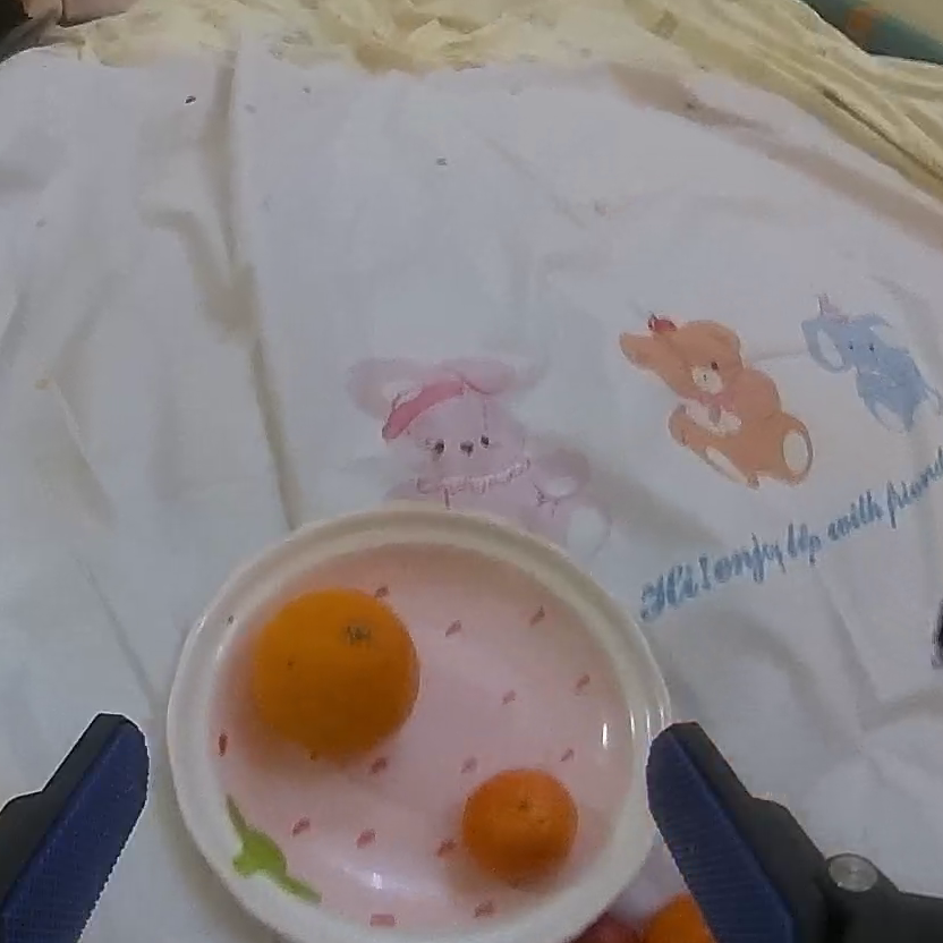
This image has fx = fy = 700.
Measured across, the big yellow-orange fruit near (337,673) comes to 6.2 centimeters.
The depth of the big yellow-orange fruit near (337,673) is 24.5 centimeters.
